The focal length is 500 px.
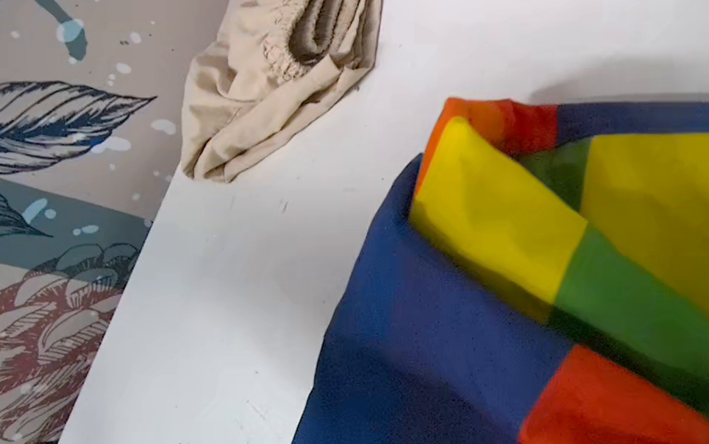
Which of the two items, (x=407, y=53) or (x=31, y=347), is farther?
(x=31, y=347)

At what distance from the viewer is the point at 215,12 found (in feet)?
2.383

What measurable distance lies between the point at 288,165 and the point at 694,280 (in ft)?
1.155

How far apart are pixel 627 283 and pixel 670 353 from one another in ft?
0.076

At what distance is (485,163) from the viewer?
169 millimetres

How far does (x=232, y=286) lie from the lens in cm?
46.6

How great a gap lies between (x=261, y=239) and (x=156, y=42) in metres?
0.377

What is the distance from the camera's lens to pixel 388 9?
407 millimetres

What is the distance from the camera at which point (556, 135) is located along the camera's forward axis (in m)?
0.221

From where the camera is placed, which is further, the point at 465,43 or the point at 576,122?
the point at 465,43

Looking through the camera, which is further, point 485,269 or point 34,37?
point 34,37

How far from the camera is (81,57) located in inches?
26.26

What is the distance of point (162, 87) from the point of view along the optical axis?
714mm

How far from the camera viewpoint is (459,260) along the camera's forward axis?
0.176 metres

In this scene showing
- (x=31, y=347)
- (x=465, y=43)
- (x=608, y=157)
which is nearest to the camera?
(x=608, y=157)

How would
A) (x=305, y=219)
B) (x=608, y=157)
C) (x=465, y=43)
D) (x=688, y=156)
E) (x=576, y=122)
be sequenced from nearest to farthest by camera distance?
(x=688, y=156) → (x=608, y=157) → (x=576, y=122) → (x=465, y=43) → (x=305, y=219)

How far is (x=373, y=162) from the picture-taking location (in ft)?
1.175

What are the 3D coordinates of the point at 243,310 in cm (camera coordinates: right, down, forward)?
(-8.2, 6.5, 43.8)

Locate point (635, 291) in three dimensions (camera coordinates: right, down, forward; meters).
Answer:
(0.088, 0.021, 0.141)

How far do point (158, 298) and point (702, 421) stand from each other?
1.779 feet

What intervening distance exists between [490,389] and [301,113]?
12.66 inches

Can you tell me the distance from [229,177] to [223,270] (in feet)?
0.296

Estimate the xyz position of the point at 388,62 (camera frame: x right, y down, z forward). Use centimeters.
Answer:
(2.9, -11.5, 38.2)
